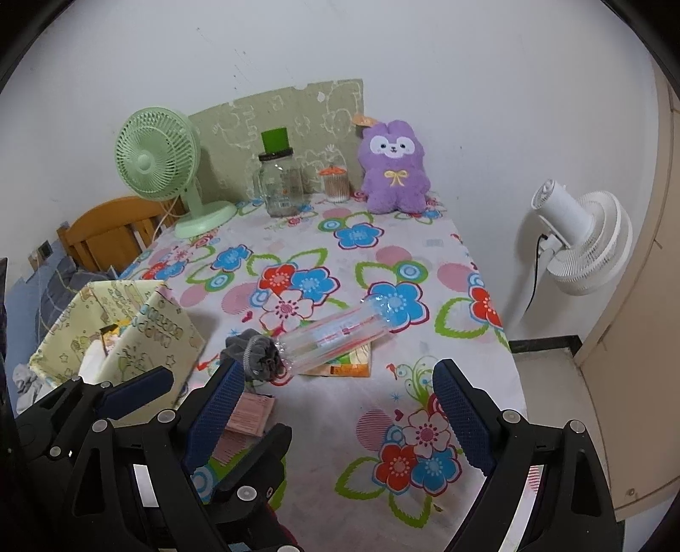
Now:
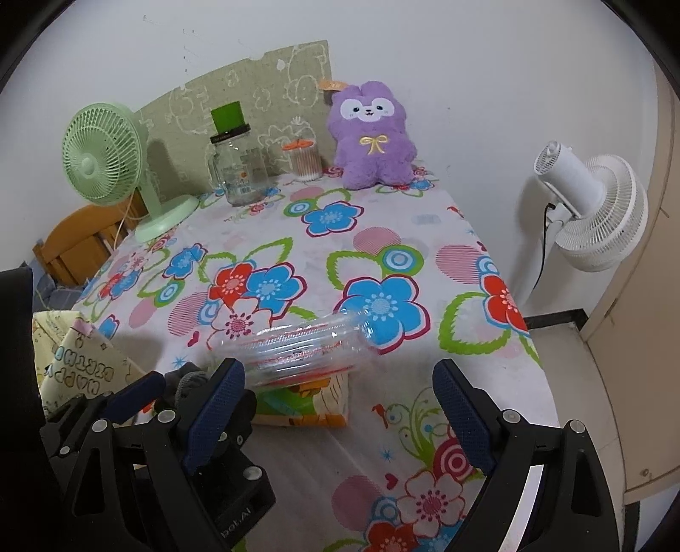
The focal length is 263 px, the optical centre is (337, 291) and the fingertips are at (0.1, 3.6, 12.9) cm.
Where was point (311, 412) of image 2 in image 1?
[347, 362]
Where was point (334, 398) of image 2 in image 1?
[364, 353]
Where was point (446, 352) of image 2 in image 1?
[440, 336]
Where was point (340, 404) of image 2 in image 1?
[367, 356]
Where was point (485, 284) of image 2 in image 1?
[472, 293]
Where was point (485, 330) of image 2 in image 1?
[469, 323]
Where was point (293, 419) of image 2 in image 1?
[334, 367]
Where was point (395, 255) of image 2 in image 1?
[407, 268]
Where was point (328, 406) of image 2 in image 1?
[359, 358]
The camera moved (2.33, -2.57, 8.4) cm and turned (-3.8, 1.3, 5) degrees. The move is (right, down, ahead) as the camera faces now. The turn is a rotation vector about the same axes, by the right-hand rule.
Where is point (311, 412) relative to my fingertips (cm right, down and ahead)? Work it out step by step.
Same point in image 1: (347, 362)
Lens distortion: too large to triangulate
Estimated depth ≈ 14.0 cm
Right of the camera ≈ -1.5 cm
Down from the camera ≈ 7.0 cm
From the fingertips = (right, down, depth) - fingertips = (-1.5, 7.0, 14.0) - (0.1, 3.6, 12.9) = (-1.6, 3.4, 1.1) cm
Between the fingers? no
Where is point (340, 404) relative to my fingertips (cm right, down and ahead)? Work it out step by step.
Same point in image 1: (367, 356)
Lens distortion: small
Corrected for the turn = (367, 356) rotated by (3.8, -1.3, -5) degrees = (365, 335)
Shift in y = 335 - 404 = -69 px
Pixels from centre = 335 - 291 = 44 px
Depth = (focal length * move down - pixels from centre * move ahead) / shift = (263 * (-2.57) - 44 * 8.4) / (-69) = (-675.91 - 369.6) / (-69) = -1045.51 / (-69) = 15.2 cm
Right of the camera ≈ 0.2 cm
Down from the camera ≈ 7.0 cm
From the fingertips = (right, down, depth) - fingertips = (0.2, 7.0, 15.2) - (0.1, 3.6, 12.9) = (0.1, 3.4, 2.3) cm
Between the fingers? no
